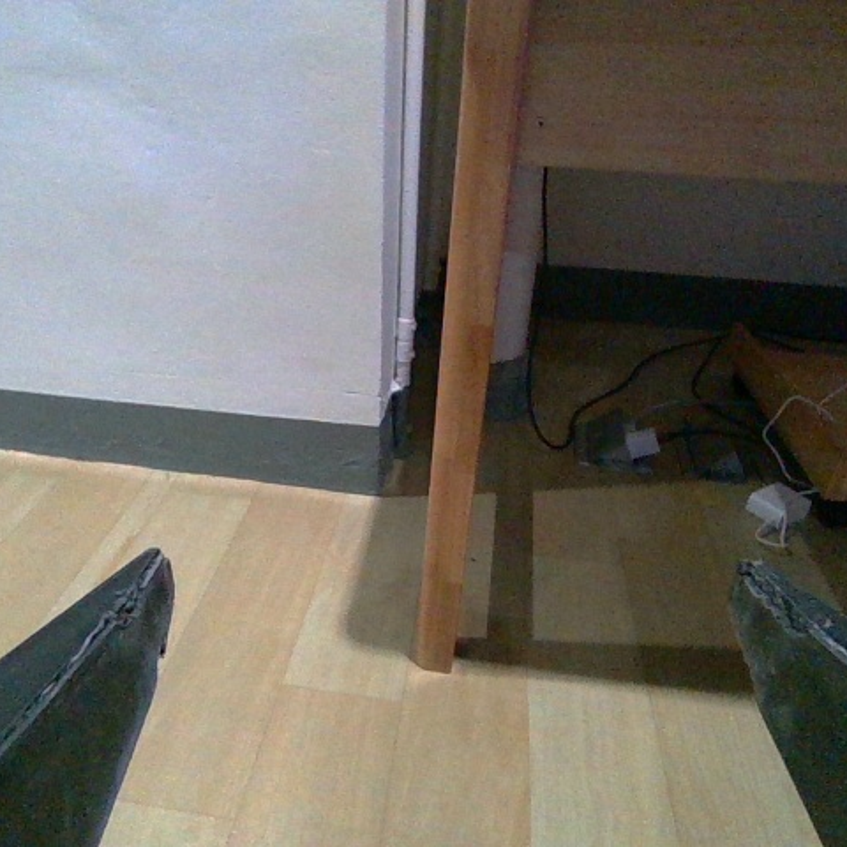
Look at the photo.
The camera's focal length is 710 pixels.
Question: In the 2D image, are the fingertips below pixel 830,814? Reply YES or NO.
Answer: NO

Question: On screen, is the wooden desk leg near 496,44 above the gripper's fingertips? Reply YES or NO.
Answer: YES

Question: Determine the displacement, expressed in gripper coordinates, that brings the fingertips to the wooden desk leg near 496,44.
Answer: right by 5.9 centimeters, up by 6.1 centimeters, forward by 41.2 centimeters

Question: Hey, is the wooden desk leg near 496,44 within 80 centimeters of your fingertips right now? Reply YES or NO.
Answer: YES

